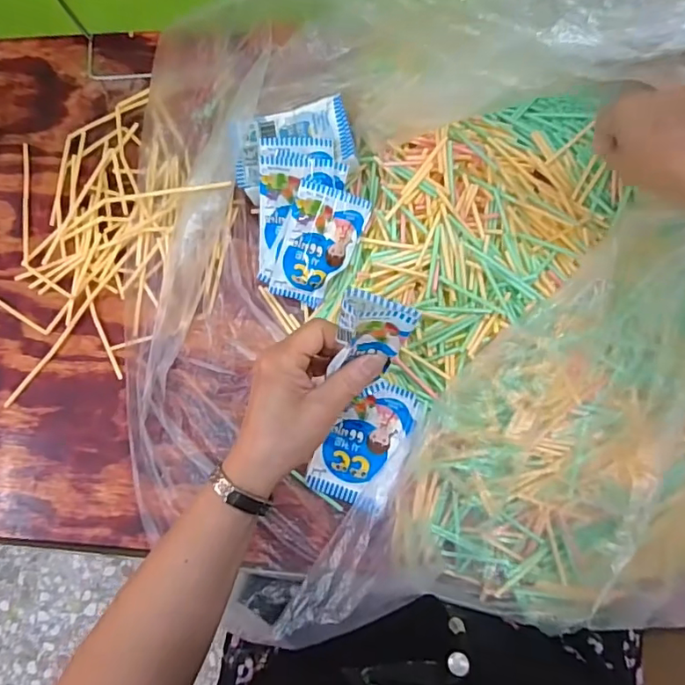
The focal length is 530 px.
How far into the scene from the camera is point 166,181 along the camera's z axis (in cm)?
48.8

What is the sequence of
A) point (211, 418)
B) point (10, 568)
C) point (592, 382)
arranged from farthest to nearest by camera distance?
point (10, 568) → point (211, 418) → point (592, 382)

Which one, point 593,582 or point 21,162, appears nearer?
point 593,582

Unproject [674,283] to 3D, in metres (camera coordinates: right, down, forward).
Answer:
(0.257, -0.048, 0.419)

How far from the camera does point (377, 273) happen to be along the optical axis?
45.4 cm

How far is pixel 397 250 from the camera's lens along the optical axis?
45.9cm

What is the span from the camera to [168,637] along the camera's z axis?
335mm

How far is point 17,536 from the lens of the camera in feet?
1.58

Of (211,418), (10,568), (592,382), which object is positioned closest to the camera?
(592,382)

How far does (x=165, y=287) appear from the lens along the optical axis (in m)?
0.46

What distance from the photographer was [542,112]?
19.28 inches

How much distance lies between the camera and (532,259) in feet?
1.47

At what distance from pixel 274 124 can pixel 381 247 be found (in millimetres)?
152

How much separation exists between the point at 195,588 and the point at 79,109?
46.0cm

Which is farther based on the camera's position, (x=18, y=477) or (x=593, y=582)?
(x=18, y=477)

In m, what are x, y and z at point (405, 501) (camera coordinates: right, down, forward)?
(0.053, 0.133, 0.460)

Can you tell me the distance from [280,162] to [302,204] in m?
0.05

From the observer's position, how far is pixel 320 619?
1.284 feet

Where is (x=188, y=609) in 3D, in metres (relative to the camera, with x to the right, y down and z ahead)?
(-0.099, 0.169, 0.341)

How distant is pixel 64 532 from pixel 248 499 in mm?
242

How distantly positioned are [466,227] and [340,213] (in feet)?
0.35

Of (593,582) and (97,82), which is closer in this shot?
(593,582)

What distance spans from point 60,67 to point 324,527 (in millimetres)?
518
